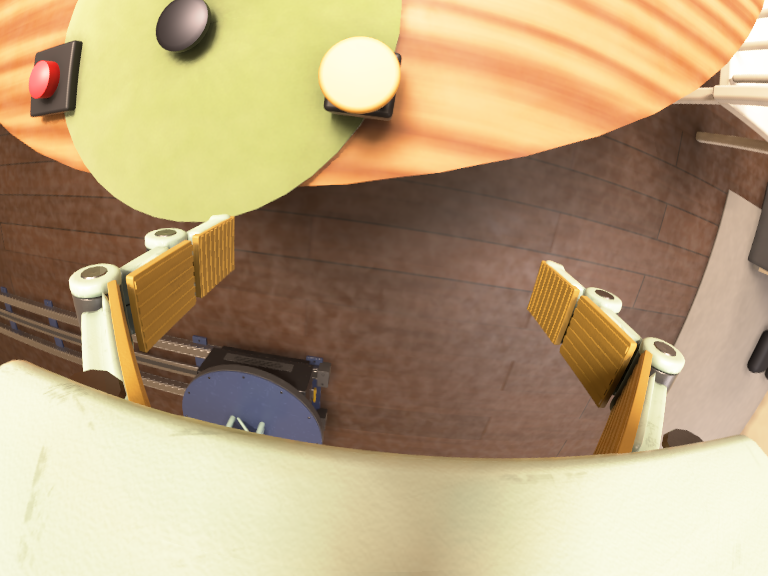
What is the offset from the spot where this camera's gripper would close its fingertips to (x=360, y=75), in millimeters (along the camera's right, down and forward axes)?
(-16, -117, -3)

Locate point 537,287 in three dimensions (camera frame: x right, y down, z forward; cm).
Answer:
(8.9, 0.0, 19.7)

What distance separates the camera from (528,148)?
27.9cm

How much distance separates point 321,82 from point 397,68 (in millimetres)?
48

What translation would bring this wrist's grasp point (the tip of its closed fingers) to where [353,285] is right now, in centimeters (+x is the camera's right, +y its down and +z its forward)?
(-9.8, 0.6, 93.8)

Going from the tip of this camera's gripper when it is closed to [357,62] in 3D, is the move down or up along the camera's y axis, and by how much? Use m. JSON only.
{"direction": "up", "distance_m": 0.125}

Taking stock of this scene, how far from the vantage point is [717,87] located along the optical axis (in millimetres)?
456

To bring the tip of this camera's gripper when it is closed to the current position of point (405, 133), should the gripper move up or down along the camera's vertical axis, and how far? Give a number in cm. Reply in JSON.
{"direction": "up", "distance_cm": 11.1}

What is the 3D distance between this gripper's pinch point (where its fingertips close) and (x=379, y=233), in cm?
88.3

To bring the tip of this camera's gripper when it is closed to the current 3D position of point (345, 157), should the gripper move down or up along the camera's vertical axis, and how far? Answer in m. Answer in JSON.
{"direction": "up", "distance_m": 0.093}

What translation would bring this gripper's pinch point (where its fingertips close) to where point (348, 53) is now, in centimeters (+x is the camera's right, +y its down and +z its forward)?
(-2.4, -13.1, -0.9)

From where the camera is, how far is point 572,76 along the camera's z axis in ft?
0.81

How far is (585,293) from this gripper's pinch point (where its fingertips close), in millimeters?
106

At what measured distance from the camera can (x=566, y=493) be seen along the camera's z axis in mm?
28

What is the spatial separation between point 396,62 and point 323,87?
0.05m

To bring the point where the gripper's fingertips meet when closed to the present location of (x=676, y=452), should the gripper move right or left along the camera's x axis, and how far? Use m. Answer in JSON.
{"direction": "right", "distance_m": 0.036}

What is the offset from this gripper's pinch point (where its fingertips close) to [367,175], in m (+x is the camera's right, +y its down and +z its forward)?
(-0.016, -0.080, 0.092)

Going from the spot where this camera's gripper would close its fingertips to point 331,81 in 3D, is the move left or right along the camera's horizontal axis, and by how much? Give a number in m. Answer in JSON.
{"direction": "left", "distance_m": 0.034}

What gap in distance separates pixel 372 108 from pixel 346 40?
0.05m

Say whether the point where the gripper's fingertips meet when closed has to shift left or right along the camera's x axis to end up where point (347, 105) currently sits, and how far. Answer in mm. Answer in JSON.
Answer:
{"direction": "left", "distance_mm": 24}
